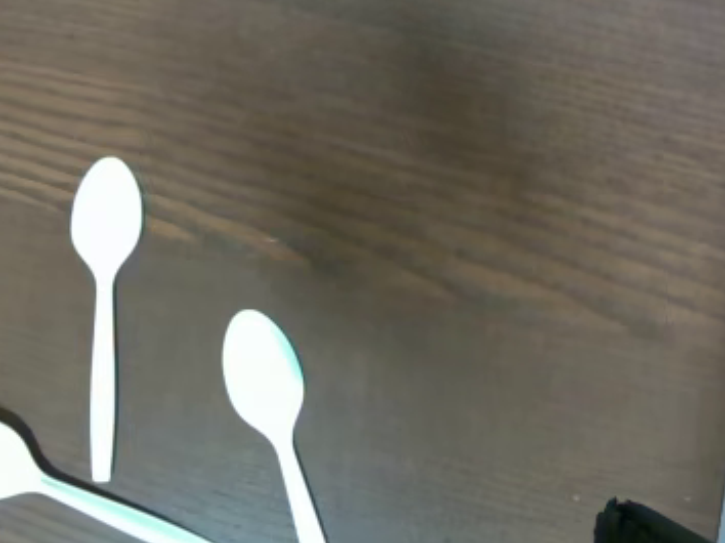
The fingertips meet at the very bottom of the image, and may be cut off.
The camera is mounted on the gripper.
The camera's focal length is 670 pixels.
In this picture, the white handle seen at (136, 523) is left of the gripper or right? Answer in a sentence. The white handle seen at (136, 523) lies to the gripper's left.
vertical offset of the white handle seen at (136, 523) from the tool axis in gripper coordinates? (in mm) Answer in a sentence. The gripper's vertical error to the white handle seen at (136, 523), expressed in its own frame, is 166mm down.
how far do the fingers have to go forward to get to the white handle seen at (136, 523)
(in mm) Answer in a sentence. Ignoring sideways offset, the white handle seen at (136, 523) is ahead of the fingertips along the gripper's pointing direction by 172mm.
